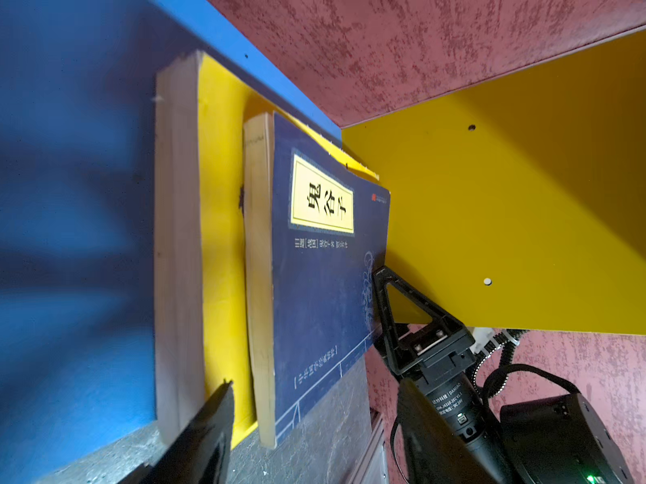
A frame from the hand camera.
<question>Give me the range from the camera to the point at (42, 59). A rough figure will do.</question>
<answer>9 cm</answer>
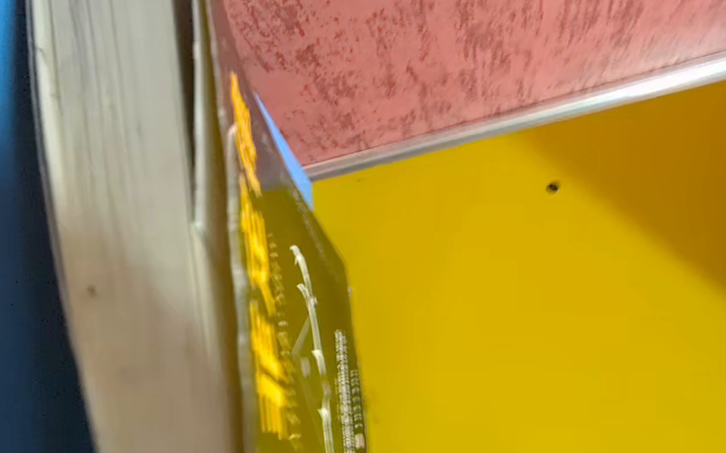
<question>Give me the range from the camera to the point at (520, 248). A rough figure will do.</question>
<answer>30 cm</answer>
